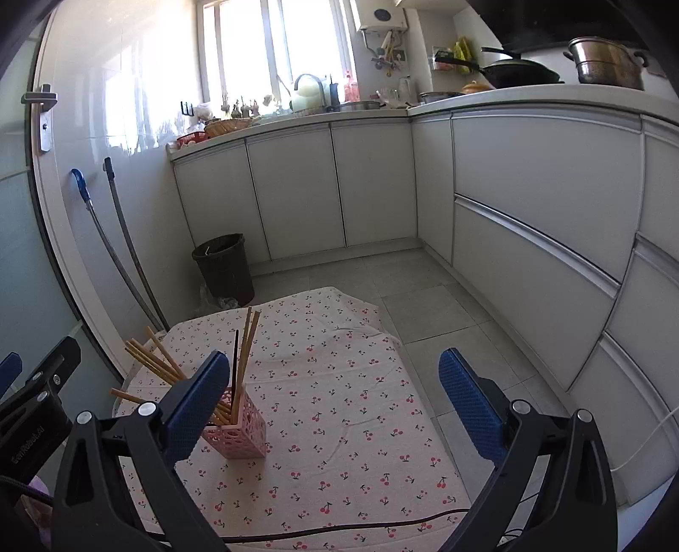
The estimated depth of pixel (321,260) from the camera is 1.42 m.
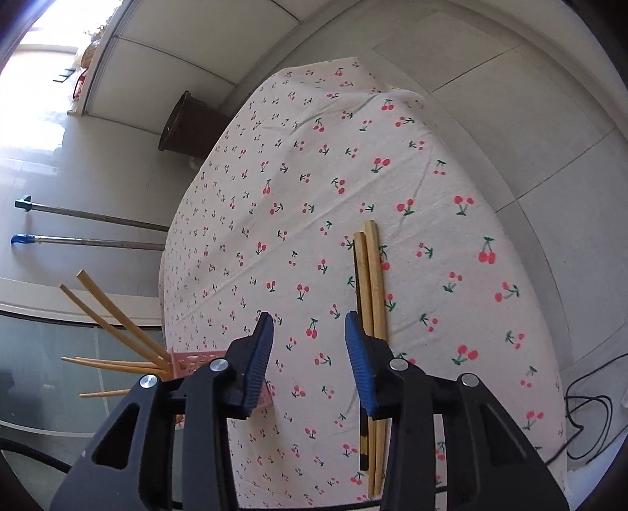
The estimated depth of pixel (318,431) from the camera is 0.19 m.
